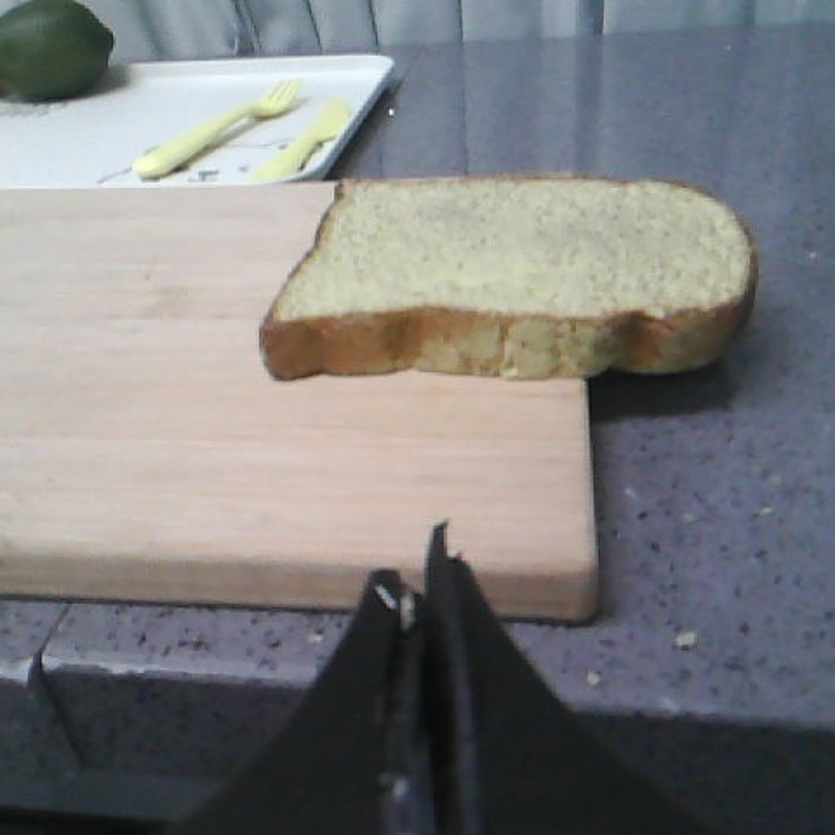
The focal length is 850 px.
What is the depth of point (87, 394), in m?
0.25
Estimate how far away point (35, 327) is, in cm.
28.9
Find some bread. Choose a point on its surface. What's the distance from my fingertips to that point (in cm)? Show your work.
Where the fingertips would meet: pixel (427, 632), depth: about 11.7 cm
Bread: pixel (517, 277), depth: about 25.8 cm
Ahead = object depth - fingertip depth = 25.8 - 11.7 = 14.1 cm
Right of the fingertips: about 3.1 cm
Down from the fingertips: about -6.8 cm
Straight-line distance = sqrt(ahead^2 + right^2 + down^2) = sqrt(14.1^2 + 3.1^2 + (-6.8)^2) = 16.0 cm
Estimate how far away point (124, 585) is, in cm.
20.0
